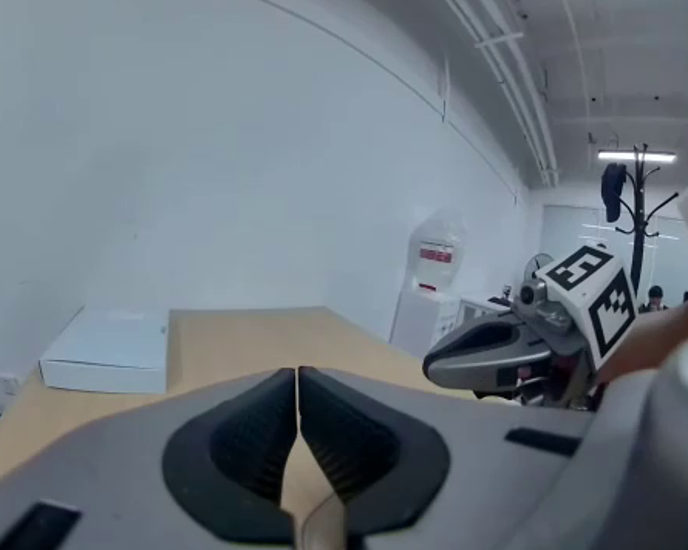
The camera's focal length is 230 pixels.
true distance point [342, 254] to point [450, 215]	762 mm
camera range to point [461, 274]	2185 mm
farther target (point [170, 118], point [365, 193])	point [365, 193]
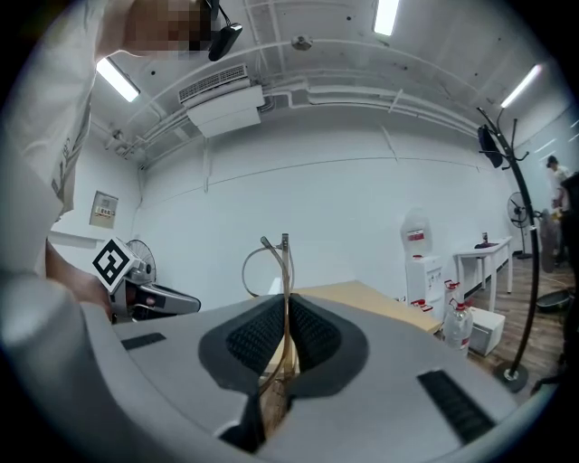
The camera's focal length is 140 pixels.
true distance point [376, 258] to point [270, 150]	1856 mm
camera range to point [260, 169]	1642 mm
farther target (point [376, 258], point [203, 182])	point [203, 182]
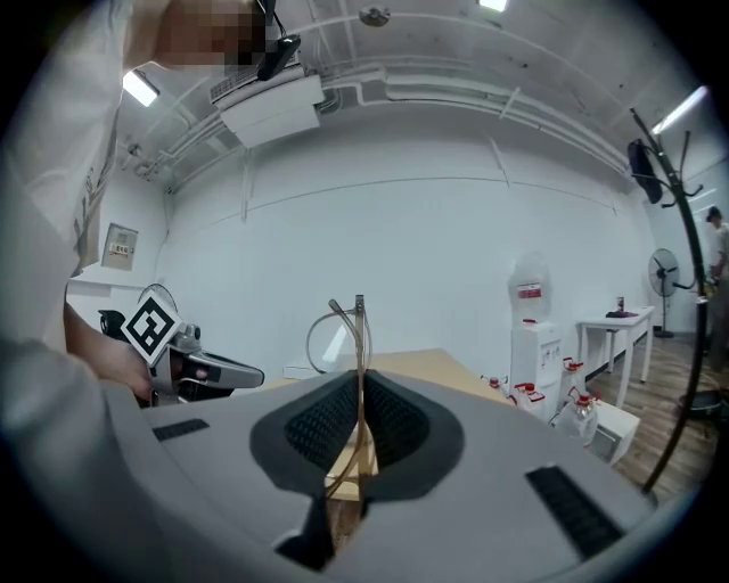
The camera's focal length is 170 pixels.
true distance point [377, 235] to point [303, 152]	1298 mm
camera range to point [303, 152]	1504 mm
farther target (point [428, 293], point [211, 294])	point [211, 294]
